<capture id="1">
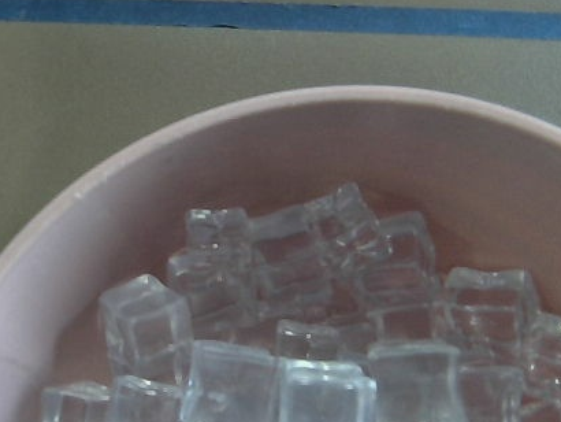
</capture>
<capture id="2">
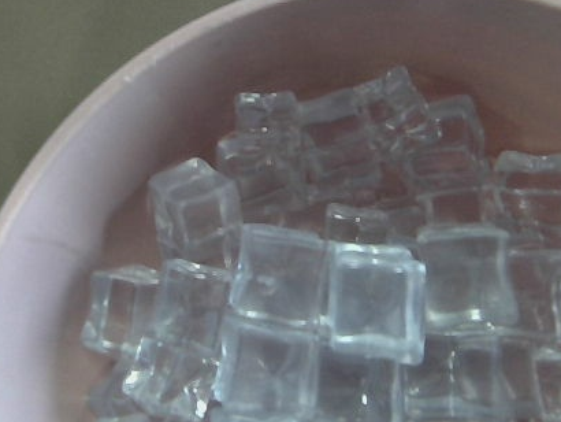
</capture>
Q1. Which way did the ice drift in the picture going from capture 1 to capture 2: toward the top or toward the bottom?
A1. Toward the top.

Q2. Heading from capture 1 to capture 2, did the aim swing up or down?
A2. Down.

